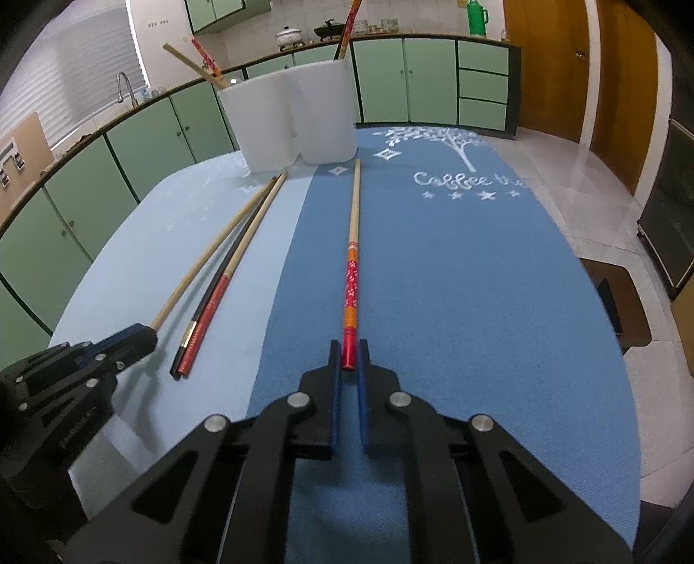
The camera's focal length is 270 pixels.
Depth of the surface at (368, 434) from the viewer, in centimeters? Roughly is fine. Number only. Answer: 7
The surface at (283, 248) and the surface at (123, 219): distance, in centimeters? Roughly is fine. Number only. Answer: 146
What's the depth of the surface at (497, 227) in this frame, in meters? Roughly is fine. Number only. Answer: 0.18
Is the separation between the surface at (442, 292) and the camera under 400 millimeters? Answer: yes
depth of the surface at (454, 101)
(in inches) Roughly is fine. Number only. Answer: 58
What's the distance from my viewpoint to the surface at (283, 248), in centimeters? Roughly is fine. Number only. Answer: 20
